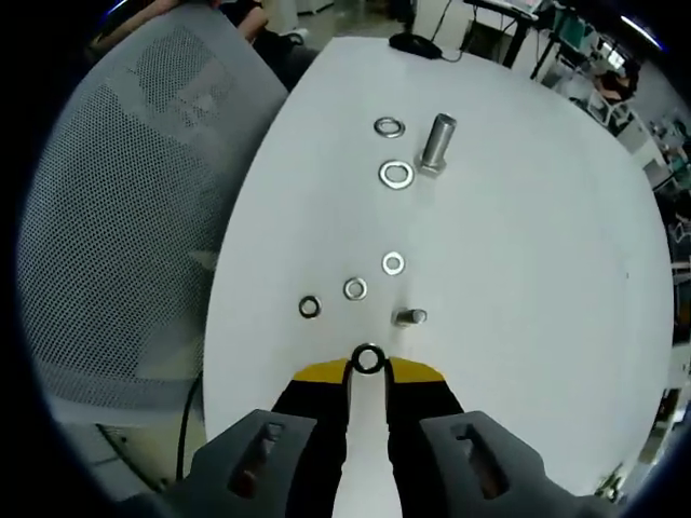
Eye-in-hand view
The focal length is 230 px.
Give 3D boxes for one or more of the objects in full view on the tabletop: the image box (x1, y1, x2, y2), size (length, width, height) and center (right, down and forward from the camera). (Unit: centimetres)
silver hex bolt: [416, 113, 457, 178], [2.8, 2.3, 6.9], [8.2, -10.2, 18.2] cm

